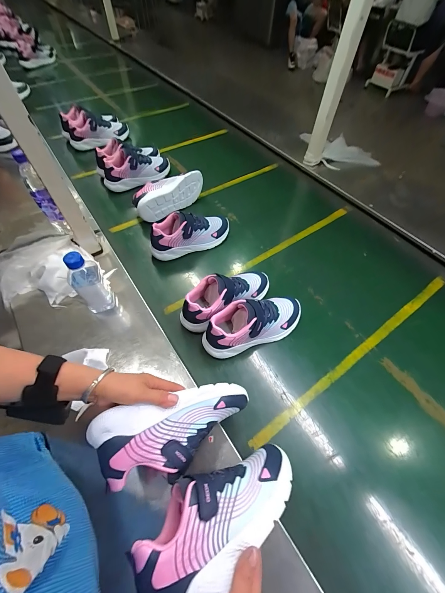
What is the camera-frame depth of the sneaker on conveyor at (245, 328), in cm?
56.1
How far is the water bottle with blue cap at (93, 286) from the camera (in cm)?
54.0
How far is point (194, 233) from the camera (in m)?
0.686
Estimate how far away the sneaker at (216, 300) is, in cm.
60.5
